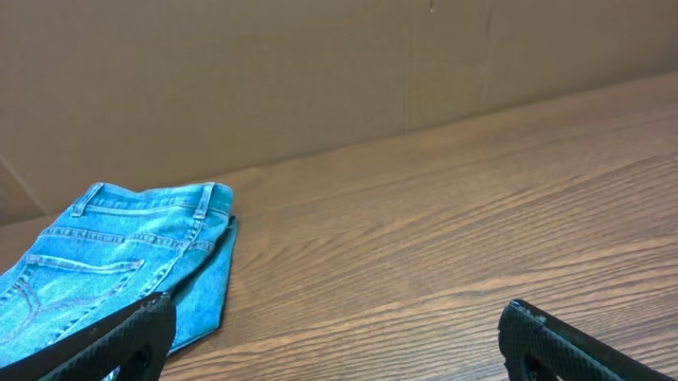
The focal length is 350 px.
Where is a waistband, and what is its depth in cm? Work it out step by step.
Position in the image: (208, 196)
Edges: (76, 200), (231, 200)
Size in the image = 231 − 76 = 155 px
True size ≈ 19.3 cm
Depth = focal length × true size ÷ size in the image = 350 × 19.3 ÷ 155 = 43.6 cm
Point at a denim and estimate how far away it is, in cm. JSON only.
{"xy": [132, 243], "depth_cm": 37.7}
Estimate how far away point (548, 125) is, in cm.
55.7
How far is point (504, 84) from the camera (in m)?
0.621
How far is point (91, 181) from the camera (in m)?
0.589
